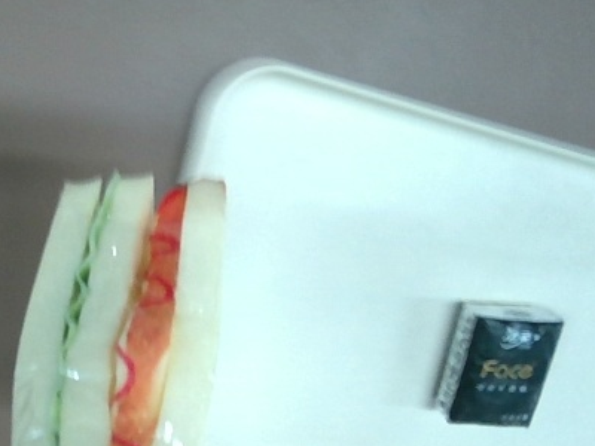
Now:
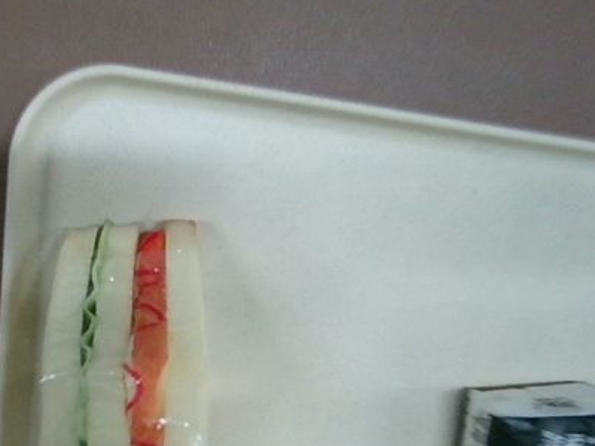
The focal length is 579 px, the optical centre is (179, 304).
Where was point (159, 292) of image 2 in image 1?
moved
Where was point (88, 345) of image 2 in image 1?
moved
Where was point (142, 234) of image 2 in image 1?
moved
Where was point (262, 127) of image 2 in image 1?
[358, 112]
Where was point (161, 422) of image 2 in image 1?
moved
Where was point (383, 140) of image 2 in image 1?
[433, 129]
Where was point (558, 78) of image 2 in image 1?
[550, 102]
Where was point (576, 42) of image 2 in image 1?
[565, 80]
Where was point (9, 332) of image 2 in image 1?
hidden
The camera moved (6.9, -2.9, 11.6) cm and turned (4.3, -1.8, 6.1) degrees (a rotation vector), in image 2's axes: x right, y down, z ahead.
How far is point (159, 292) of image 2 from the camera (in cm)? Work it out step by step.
In image 1: it moved, so can't triangulate
Depth by eye ≈ 17.7 cm
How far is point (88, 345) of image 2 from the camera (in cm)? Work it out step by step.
In image 1: it moved, so can't triangulate
Depth by eye ≈ 16.5 cm
